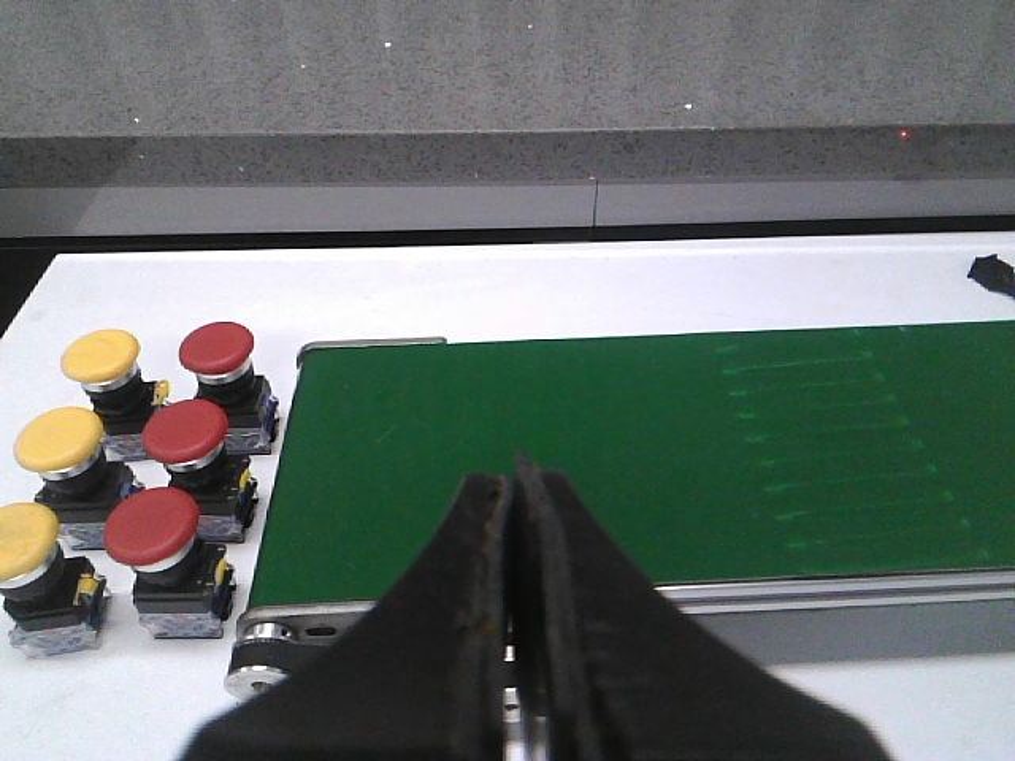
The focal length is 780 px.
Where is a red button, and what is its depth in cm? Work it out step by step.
Location: (153, 523)
Endpoints: (105, 526), (195, 526)
Apparent size = 195 − 105 = 90 px
Physical size ≈ 3.8 cm
Depth = focal length × physical size / apparent size = 780 × 3.8 / 90 = 32.9 cm
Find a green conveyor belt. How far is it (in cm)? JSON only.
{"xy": [781, 452], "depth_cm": 36.0}
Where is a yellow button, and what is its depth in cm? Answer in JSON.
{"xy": [100, 355], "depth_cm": 41.0}
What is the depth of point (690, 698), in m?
0.060
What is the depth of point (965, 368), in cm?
39.8
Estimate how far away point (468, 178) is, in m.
0.566
